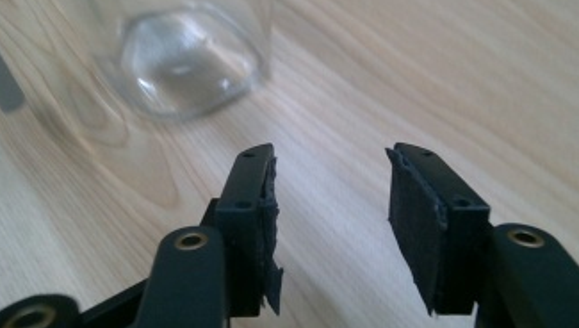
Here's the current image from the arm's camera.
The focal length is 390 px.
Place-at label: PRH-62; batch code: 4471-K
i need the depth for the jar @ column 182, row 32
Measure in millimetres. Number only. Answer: 200
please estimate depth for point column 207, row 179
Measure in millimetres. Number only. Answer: 159
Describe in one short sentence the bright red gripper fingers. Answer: The gripper fingers are black, not bright red.
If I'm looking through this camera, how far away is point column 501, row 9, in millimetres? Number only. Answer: 235
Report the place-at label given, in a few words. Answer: PRH-62
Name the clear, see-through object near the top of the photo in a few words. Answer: A clear glass or plastic container
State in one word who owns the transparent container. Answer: Unknown
